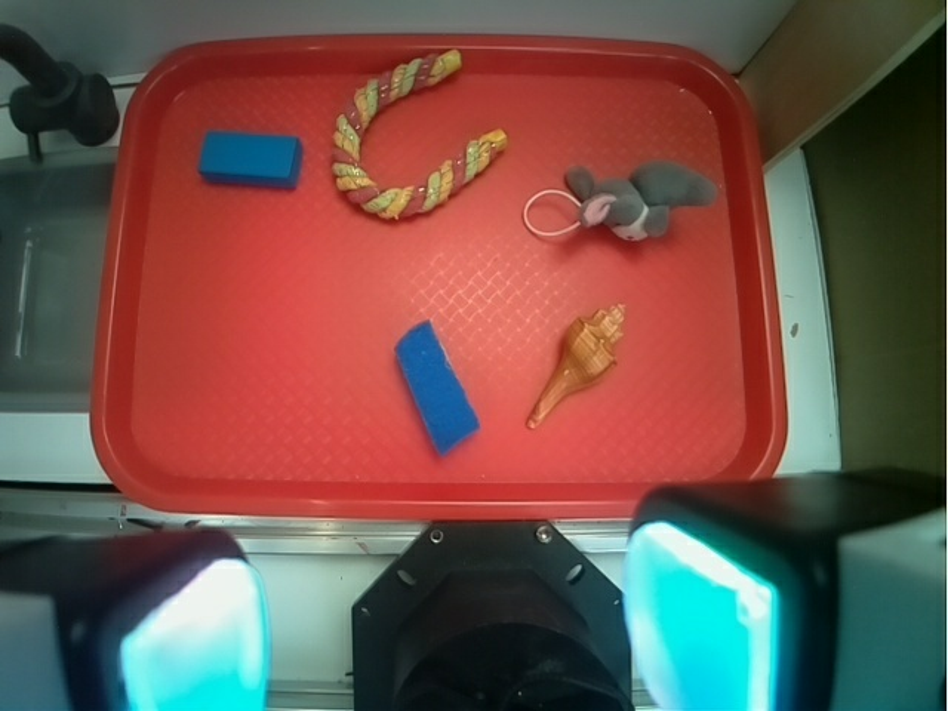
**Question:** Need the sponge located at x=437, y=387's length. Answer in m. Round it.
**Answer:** Around 0.07 m long.

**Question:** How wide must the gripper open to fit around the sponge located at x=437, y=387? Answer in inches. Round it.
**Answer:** Maybe 1 in.

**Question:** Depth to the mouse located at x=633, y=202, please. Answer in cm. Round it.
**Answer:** The mouse located at x=633, y=202 sits about 26 cm away.

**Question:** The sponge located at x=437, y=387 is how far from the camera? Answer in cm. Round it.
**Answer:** Depth: 27 cm.

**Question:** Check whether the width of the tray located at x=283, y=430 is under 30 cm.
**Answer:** No

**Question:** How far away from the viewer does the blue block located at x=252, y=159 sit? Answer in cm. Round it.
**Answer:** The camera is 29 cm from the blue block located at x=252, y=159.

